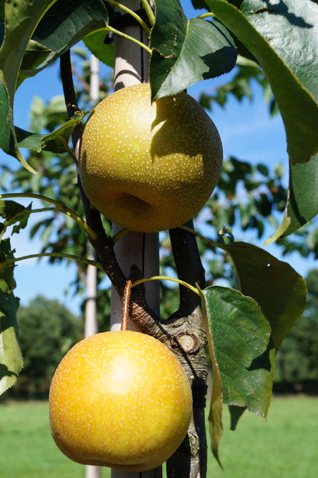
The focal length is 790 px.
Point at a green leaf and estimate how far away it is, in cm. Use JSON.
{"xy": [239, 352], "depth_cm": 42.8}
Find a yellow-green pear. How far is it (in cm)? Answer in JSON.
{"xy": [149, 158], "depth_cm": 42.9}
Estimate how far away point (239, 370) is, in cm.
42.6
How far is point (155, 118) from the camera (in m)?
0.43
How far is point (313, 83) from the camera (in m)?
0.42
